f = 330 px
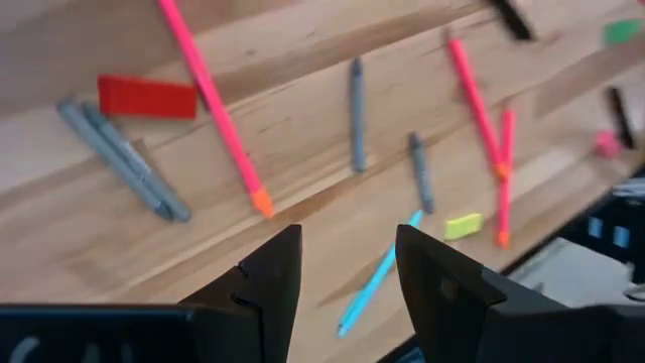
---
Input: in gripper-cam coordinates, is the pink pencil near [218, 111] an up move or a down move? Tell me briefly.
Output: Shift up, then it points at the pink pencil near [218, 111].
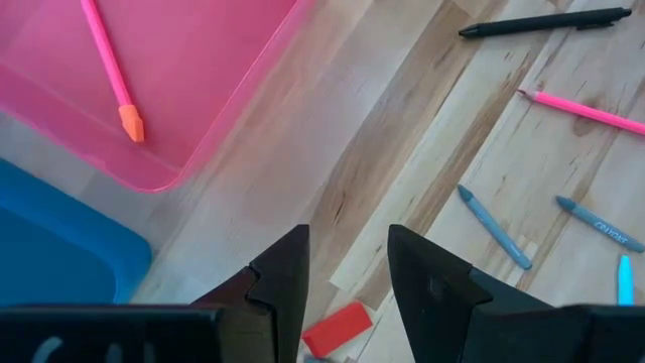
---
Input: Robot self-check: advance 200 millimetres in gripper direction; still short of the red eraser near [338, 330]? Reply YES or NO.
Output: NO
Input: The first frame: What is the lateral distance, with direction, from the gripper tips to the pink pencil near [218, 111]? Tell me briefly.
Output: Probably 78 millimetres left.
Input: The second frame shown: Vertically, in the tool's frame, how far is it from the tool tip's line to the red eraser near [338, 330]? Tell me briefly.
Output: Just 129 millimetres down.
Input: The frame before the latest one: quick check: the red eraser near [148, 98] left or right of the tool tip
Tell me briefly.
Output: Left, judging by the image.
